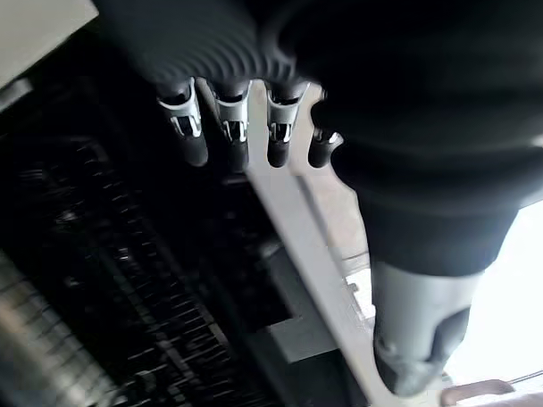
What distance separates the spot at column 361, row 348 from the camera?
1) 55.3 centimeters
2) 15.5 centimeters
3) 29.3 centimeters
4) 8.2 centimeters
3)

Compute the depth of the spot at column 445, row 156 in camera coordinates.
1) 6.8 centimeters
2) 18.7 centimeters
3) 4.1 centimeters
4) 11.3 centimeters
1)

Estimate the distance from the camera to the spot at column 59, row 186.
1) 32.1 centimeters
2) 62.6 centimeters
3) 16.5 centimeters
4) 8.5 centimeters
1)

What's the camera's distance to the spot at column 27, row 328?
1) 22.6 centimeters
2) 86.8 centimeters
3) 35.4 centimeters
4) 55.4 centimeters
3)

How far away from the viewer does the spot at column 436, row 236 sit?
1) 17.1 centimeters
2) 9.3 centimeters
3) 31.5 centimeters
4) 5.0 centimeters
2)

distance camera the spot at column 461, row 331
1) 6.7 centimeters
2) 13.1 centimeters
3) 1.7 centimeters
4) 3.4 centimeters
2)

